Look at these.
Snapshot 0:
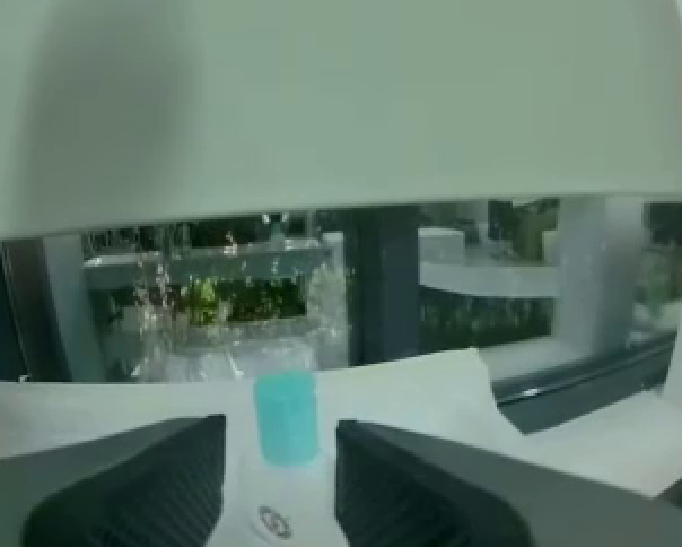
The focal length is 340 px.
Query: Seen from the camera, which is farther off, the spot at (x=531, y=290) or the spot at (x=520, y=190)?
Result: Of the spot at (x=531, y=290) and the spot at (x=520, y=190), the one sitting further away is the spot at (x=531, y=290).
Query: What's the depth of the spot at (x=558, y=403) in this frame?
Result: The spot at (x=558, y=403) lies at roughly 790 millimeters from the camera.
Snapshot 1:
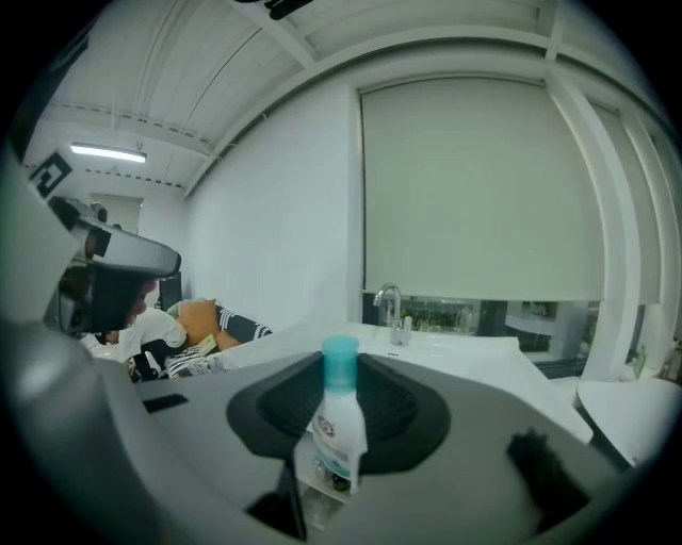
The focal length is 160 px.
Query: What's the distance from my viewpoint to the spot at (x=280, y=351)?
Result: The picture puts the spot at (x=280, y=351) at a depth of 565 millimeters.
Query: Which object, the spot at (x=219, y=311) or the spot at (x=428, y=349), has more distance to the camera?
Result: Of the spot at (x=219, y=311) and the spot at (x=428, y=349), the camera is farther from the spot at (x=219, y=311).
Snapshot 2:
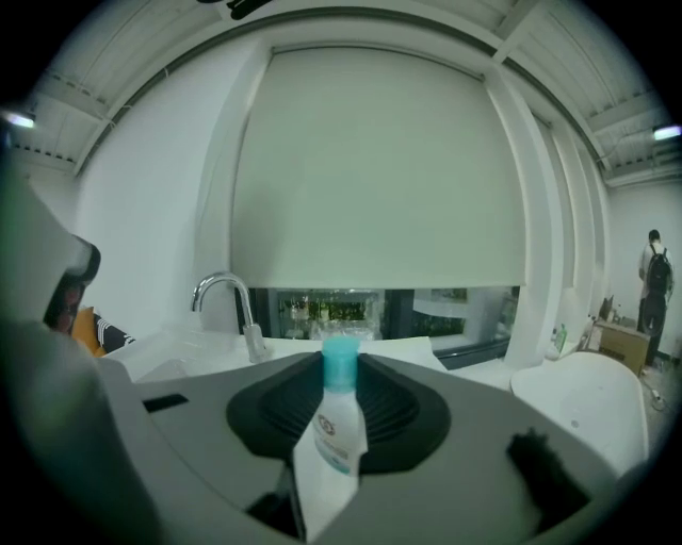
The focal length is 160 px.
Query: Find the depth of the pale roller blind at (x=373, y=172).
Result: From the viewpoint of this photo, the pale roller blind at (x=373, y=172) is 570 millimeters away.
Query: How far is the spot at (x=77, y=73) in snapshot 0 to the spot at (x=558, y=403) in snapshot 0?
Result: The spot at (x=558, y=403) in snapshot 0 lies at a distance from the spot at (x=77, y=73) in snapshot 0 of about 1169 millimeters.
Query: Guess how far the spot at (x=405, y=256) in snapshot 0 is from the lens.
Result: Looking through the camera, the spot at (x=405, y=256) in snapshot 0 is about 508 millimeters away.
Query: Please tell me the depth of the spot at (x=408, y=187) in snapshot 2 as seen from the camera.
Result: The spot at (x=408, y=187) in snapshot 2 lies at roughly 576 millimeters from the camera.
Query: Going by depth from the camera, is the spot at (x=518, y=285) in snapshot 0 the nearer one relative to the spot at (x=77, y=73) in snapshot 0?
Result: no
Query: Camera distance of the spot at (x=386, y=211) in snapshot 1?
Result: The picture puts the spot at (x=386, y=211) in snapshot 1 at a depth of 851 millimeters.
